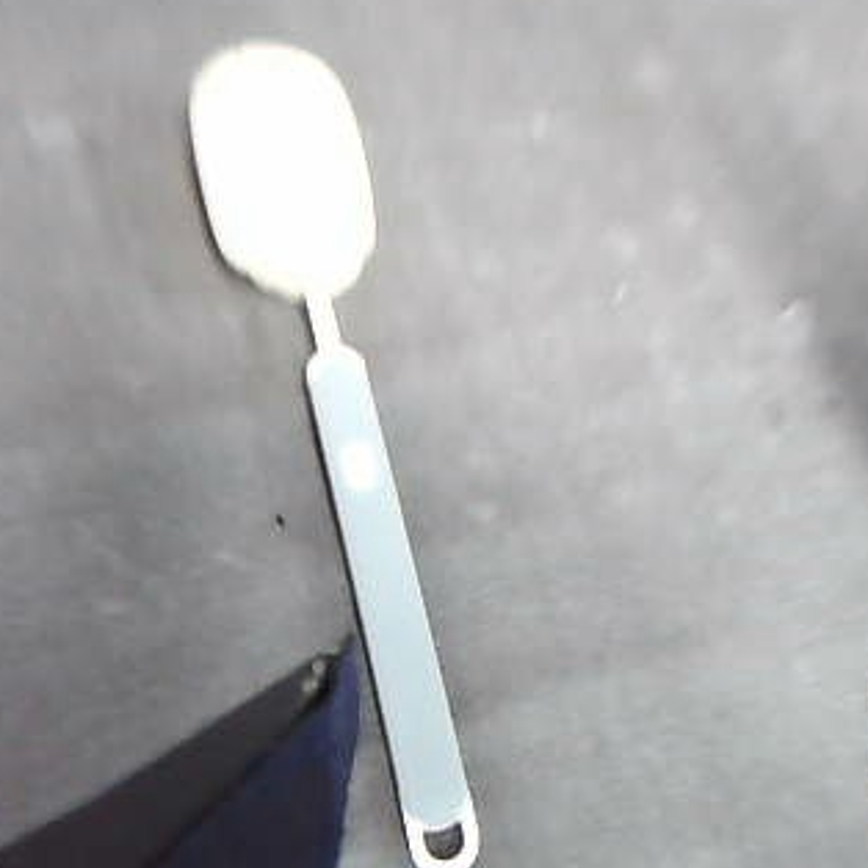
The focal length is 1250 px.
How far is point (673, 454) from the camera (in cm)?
45.0
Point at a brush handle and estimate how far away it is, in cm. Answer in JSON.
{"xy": [438, 811], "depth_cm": 34.3}
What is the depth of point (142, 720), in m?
0.339
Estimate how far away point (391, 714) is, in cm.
34.9
